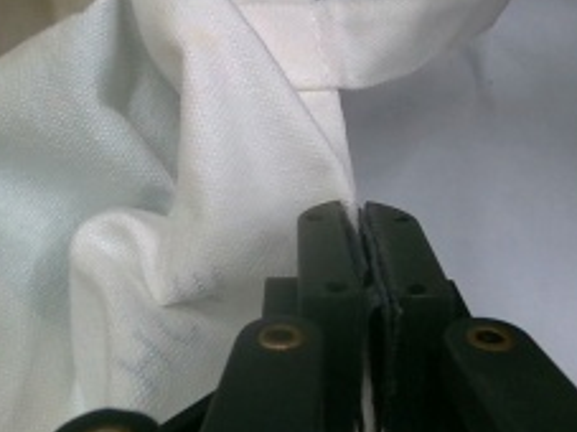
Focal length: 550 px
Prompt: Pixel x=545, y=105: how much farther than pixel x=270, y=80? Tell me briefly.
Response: About 10.7 cm.

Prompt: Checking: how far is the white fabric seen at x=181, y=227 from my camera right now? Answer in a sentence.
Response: I'd estimate 11.0 cm.

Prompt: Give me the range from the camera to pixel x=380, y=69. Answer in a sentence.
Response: Its depth is about 15.8 cm.

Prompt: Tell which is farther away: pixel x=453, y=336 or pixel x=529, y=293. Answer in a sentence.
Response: Pixel x=529, y=293 is more distant.

